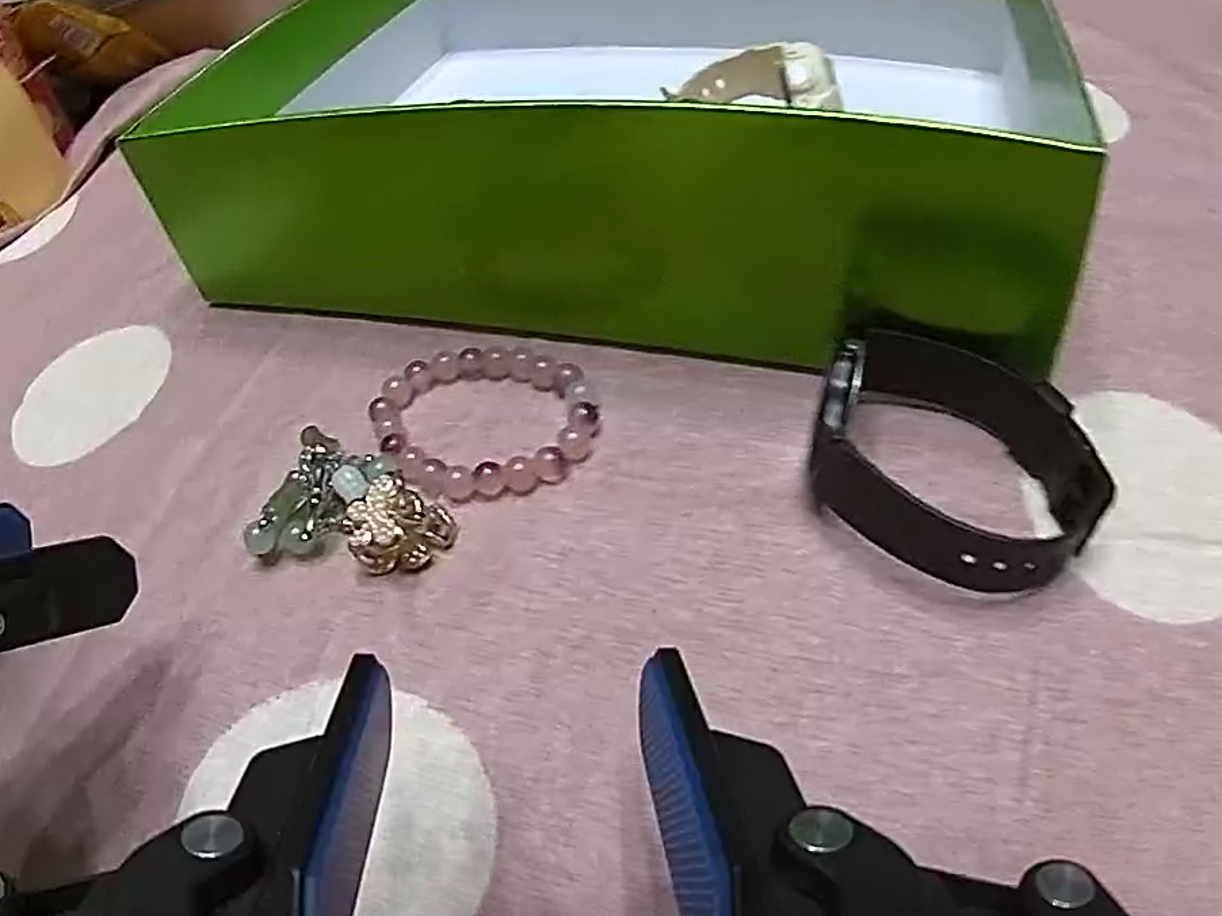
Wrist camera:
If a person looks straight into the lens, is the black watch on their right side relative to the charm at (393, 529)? No.
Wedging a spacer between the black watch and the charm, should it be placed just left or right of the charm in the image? Right.
